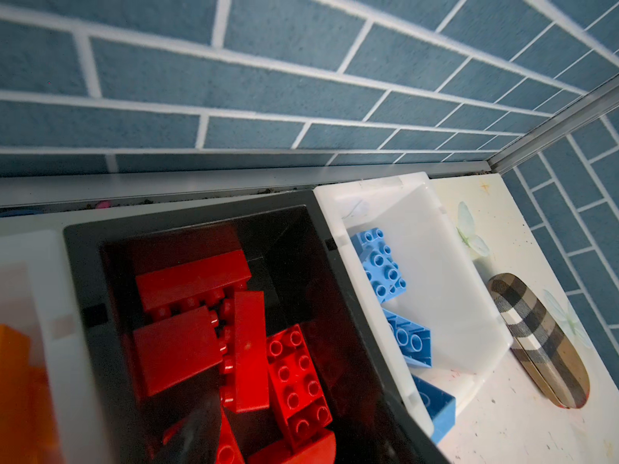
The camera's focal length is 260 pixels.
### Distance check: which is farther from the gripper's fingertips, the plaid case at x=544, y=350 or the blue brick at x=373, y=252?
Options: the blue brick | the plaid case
the plaid case

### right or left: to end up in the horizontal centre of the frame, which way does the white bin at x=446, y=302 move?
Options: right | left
left

